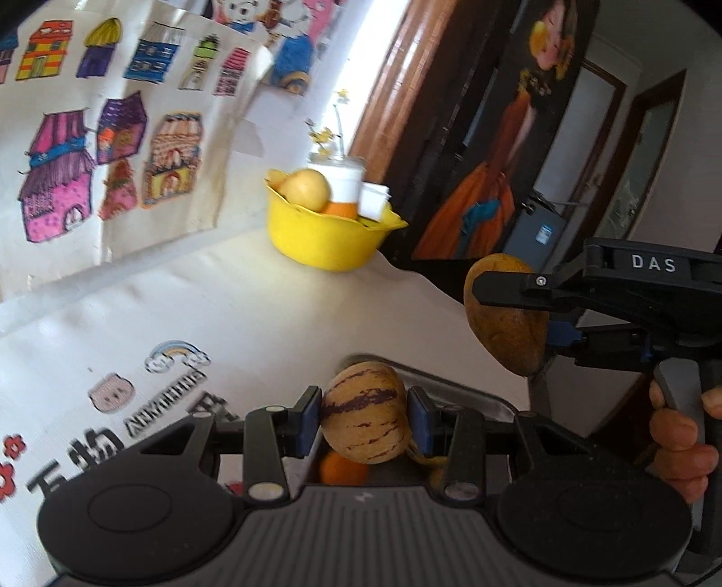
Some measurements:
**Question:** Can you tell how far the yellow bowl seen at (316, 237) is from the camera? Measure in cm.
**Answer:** I'd estimate 42 cm.

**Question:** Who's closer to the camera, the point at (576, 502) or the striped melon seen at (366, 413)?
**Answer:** The point at (576, 502), by the look of it.

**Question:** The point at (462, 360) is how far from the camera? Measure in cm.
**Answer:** The point at (462, 360) sits about 42 cm away.

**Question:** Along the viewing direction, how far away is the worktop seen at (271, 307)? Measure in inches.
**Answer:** 14 in or so.

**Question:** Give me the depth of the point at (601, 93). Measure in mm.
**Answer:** 1498 mm from the camera.

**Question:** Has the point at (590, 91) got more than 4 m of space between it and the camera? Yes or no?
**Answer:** no

